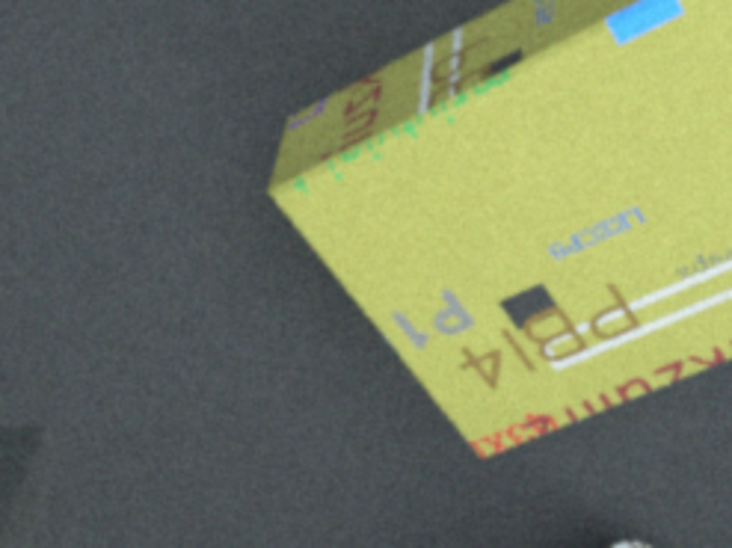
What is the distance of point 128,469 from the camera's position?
0.226m

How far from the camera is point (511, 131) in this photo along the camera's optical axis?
0.501 ft

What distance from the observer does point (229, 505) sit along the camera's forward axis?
0.230m

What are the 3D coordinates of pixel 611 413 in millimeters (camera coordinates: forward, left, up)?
(208, -42, -24)

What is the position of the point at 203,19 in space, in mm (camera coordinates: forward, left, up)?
(170, 23, 36)

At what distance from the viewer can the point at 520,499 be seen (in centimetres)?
22.3

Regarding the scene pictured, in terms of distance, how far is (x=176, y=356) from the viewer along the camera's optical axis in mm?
209

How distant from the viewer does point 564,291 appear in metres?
0.167

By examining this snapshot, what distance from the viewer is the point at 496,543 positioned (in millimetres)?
230

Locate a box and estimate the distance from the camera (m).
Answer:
(647, 161), 0.153 m

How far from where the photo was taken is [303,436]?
21.8 cm
